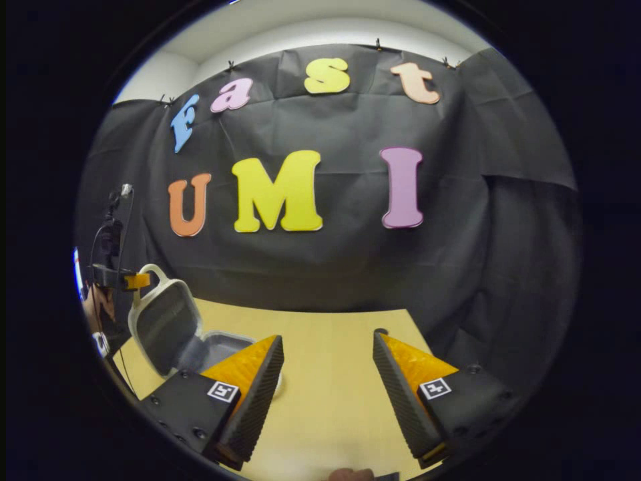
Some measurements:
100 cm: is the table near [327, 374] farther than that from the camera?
no
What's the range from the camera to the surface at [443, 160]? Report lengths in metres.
0.687 m
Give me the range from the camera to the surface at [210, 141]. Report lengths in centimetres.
79.2 cm
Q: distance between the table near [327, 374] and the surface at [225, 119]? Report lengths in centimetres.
113.5 cm
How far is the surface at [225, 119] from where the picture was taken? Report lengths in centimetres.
74.7 cm
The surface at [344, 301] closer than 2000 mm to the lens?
yes
